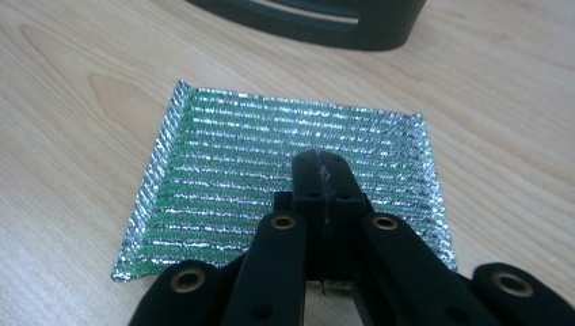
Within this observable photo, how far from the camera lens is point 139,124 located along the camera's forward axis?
0.484 ft

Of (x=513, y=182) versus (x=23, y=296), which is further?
(x=513, y=182)

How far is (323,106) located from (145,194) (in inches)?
3.97

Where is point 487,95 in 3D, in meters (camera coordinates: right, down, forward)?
(0.130, -0.043, 0.190)

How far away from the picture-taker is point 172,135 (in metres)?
0.145

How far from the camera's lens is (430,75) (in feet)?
0.632

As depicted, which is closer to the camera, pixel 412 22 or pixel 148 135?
pixel 148 135

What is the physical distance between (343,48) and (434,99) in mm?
66

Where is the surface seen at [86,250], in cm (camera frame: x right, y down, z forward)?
(-7.9, 3.5, 11.6)

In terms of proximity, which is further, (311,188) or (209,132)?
(209,132)

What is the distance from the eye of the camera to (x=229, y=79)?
0.557 feet

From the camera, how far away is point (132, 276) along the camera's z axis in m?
0.113

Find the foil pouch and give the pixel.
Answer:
(285, 159)

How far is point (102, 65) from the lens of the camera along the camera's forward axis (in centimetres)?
16.4

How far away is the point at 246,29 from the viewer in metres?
0.193

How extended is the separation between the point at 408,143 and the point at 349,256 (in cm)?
10.0

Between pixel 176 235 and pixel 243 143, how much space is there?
0.053 meters

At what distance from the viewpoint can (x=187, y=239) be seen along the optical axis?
121 mm
